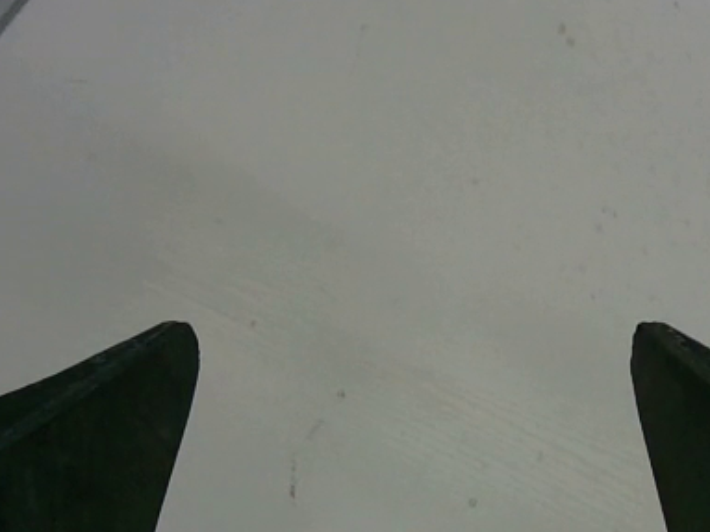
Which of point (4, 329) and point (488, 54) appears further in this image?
point (488, 54)

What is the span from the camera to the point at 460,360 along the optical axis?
15.79 inches

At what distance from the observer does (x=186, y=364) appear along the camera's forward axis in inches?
5.99

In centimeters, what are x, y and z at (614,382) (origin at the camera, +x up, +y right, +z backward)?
(-6.8, 15.0, -40.5)

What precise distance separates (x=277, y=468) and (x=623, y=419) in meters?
0.19

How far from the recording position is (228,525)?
367 mm

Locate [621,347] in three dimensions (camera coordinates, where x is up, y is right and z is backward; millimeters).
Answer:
(-48, 157, -412)

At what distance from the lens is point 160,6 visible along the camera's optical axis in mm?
445

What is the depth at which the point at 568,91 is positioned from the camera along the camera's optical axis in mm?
457

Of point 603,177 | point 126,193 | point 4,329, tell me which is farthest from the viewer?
point 603,177

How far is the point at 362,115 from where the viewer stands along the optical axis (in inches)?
17.21

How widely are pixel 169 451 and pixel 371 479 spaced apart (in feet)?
0.83

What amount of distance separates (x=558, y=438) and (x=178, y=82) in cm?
29.7

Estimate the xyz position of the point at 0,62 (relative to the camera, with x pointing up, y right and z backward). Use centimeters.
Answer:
(11.4, -19.6, -42.5)

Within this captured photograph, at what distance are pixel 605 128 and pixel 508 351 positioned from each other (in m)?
0.16

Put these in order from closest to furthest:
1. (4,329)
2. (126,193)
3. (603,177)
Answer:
(4,329) < (126,193) < (603,177)

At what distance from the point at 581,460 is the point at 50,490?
34.3 cm

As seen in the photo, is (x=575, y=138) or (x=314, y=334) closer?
(x=314, y=334)

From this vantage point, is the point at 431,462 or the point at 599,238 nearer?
the point at 431,462

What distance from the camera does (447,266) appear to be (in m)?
0.42

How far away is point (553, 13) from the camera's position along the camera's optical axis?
0.47 metres

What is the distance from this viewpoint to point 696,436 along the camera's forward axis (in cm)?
10.8

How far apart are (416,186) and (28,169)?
21.1 centimetres
